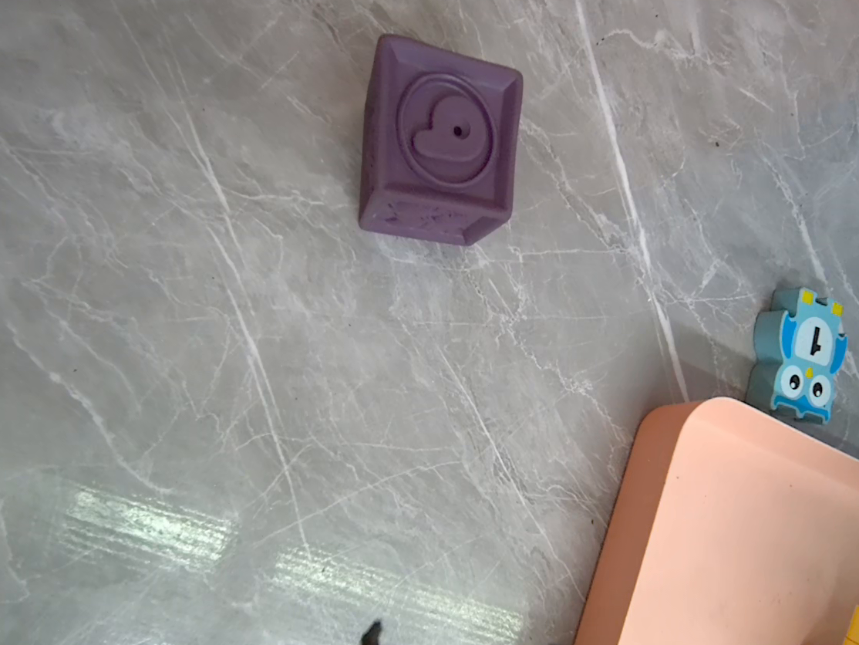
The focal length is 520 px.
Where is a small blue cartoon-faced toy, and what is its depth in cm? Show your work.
Pixel: (796, 333)
Edge pixels: (786, 409), (810, 290)
Size in pixels = √((810 − 786)² + (409 − 290)²) = 121 px
Physical size ≈ 6.7 cm
Distance = focal length × physical size / size in pixels = 520 × 6.7 / 121 = 28.8 cm
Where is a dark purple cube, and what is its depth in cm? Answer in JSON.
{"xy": [442, 114], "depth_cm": 19.5}
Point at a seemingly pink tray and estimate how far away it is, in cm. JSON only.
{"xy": [760, 532], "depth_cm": 31.7}
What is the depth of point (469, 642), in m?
0.26
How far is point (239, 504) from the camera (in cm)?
22.6
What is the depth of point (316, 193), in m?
0.23
